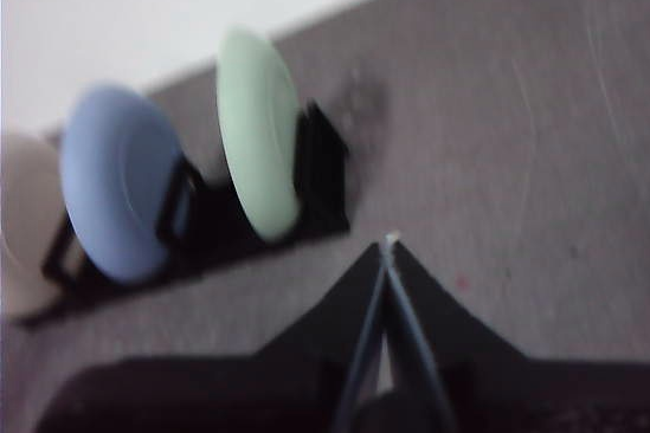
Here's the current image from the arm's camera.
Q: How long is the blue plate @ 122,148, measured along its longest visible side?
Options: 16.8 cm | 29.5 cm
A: 16.8 cm
